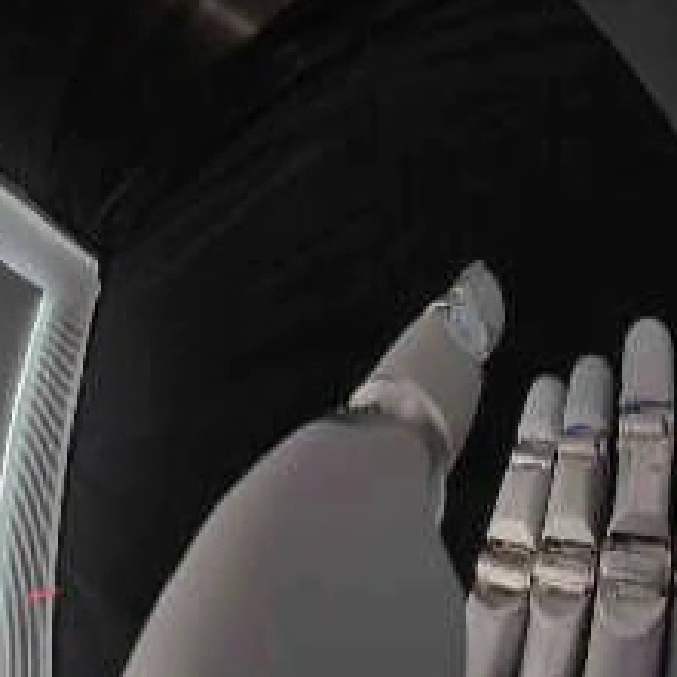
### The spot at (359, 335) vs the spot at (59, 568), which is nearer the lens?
spot at (359, 335)

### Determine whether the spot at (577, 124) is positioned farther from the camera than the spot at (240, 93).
No

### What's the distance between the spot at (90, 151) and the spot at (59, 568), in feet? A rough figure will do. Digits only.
4

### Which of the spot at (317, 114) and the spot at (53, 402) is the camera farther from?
spot at (53, 402)

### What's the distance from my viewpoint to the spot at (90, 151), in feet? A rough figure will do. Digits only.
5

